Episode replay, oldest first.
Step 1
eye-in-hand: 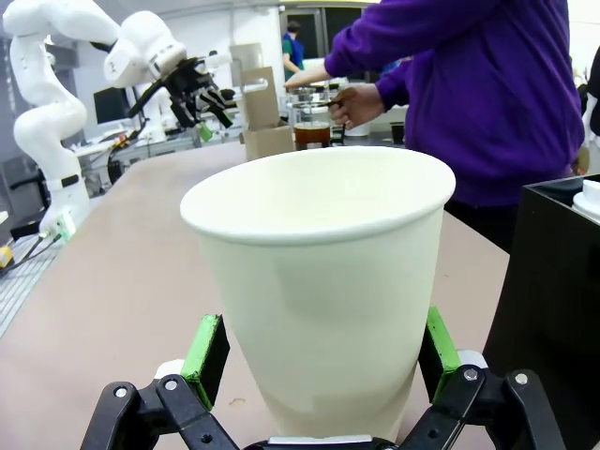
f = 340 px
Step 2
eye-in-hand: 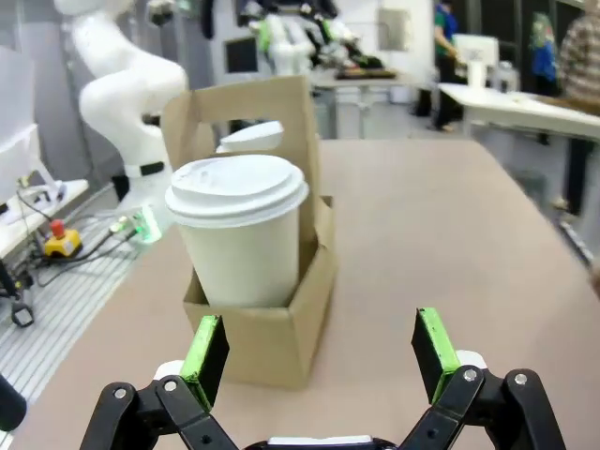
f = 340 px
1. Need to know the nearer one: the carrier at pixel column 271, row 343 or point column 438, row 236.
the carrier at pixel column 271, row 343
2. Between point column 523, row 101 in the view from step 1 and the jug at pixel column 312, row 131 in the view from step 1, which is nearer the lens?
point column 523, row 101 in the view from step 1
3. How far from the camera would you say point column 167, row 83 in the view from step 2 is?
66.8cm
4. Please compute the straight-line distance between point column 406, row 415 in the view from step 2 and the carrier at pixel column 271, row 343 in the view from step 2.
11.8cm
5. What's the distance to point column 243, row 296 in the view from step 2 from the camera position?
21.6cm
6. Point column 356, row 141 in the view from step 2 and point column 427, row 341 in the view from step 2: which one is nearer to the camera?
point column 427, row 341 in the view from step 2
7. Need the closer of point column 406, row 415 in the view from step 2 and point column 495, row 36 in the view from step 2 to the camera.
point column 406, row 415 in the view from step 2
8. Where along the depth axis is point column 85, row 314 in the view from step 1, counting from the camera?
31.6cm
